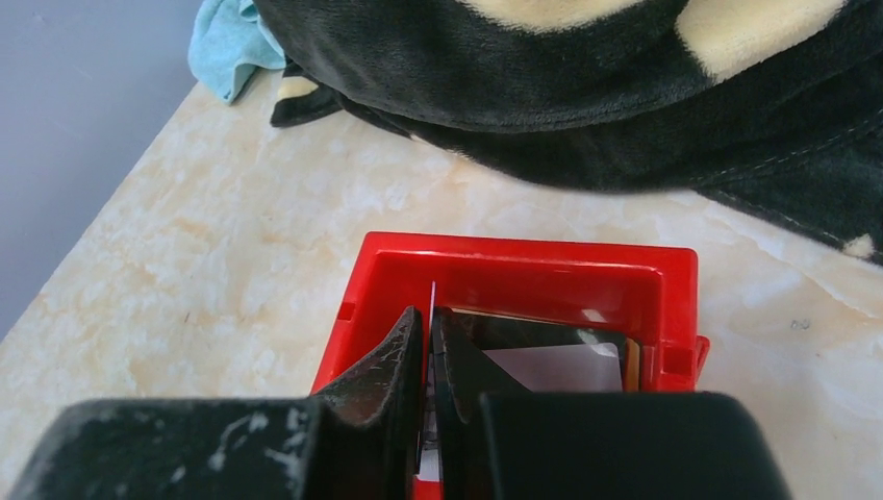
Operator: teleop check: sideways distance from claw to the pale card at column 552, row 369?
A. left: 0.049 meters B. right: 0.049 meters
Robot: B
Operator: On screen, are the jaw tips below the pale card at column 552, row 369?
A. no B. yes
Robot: A
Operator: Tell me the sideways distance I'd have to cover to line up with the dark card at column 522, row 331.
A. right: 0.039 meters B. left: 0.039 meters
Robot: A
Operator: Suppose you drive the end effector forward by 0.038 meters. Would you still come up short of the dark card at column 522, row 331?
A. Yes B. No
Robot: B
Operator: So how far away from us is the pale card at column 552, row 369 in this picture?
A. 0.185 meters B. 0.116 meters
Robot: A
